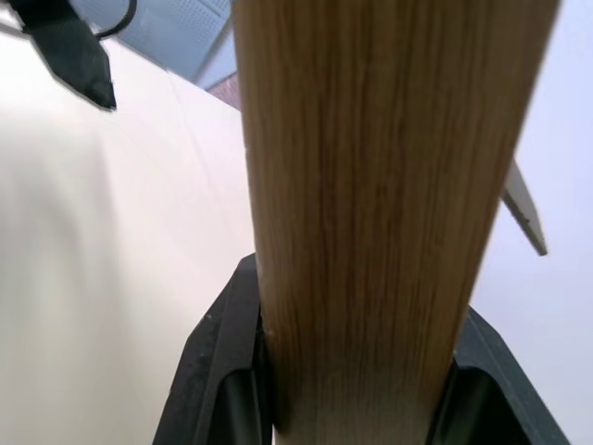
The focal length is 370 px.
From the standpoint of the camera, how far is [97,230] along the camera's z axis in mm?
279

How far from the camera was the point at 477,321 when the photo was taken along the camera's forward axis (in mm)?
68

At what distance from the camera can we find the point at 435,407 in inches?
2.44

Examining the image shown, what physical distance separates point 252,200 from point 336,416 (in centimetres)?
4.1

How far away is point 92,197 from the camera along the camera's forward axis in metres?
0.303

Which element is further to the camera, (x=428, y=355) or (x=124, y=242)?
(x=124, y=242)

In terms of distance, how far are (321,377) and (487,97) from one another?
4.7cm

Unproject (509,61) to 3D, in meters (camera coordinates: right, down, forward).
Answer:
(0.025, -0.018, 0.041)

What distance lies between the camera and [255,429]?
0.202ft

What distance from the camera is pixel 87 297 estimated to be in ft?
0.758

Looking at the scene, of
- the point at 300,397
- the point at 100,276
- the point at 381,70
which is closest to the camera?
the point at 381,70

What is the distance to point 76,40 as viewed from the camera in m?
0.185

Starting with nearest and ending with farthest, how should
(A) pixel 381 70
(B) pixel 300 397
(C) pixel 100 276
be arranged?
1. (A) pixel 381 70
2. (B) pixel 300 397
3. (C) pixel 100 276

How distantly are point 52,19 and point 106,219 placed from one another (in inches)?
6.00

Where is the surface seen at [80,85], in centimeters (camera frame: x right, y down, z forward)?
(-10.6, -6.8, 18.1)

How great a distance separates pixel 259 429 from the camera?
6.2cm

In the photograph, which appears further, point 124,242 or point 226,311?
point 124,242

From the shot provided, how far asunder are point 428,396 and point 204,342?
3.9 cm

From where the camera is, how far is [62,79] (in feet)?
0.591

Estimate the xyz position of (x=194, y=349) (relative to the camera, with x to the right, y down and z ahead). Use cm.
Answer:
(-1.6, 2.1, 6.1)

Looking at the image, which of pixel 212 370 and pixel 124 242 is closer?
pixel 212 370
